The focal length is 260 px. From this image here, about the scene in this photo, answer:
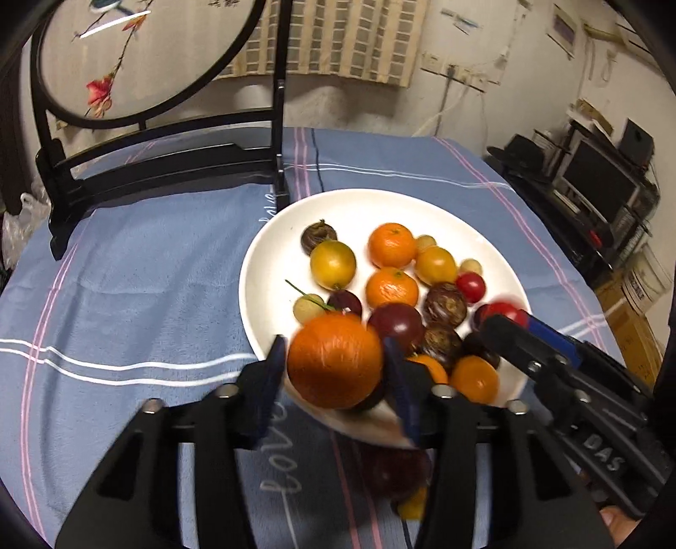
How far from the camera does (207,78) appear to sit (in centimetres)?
20.0

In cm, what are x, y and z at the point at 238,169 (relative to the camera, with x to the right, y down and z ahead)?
(-11.8, -13.3, 28.6)

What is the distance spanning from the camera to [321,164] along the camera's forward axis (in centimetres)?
37.3

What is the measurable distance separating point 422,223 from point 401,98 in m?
0.85

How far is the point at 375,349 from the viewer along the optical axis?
10.7cm

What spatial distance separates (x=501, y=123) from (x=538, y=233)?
997 mm

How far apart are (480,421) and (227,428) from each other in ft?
0.26

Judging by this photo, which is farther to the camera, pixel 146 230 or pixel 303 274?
pixel 146 230

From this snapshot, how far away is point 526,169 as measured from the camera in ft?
2.64

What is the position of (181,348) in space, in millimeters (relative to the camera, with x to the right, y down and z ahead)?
(-115, 54, 166)

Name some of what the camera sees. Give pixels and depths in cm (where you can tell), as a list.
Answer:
- black stand (148, 161): 24.0 cm
- white plate (271, 270): 20.5 cm
- orange tangerine (336, 359): 9.9 cm
- black cable (445, 99)

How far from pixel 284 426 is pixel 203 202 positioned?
0.27 metres

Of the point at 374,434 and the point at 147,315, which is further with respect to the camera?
the point at 147,315

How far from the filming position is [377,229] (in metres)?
0.22

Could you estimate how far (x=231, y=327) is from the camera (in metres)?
0.18

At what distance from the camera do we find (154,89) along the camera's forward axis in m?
0.18

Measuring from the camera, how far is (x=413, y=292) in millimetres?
188

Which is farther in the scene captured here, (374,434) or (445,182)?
(445,182)
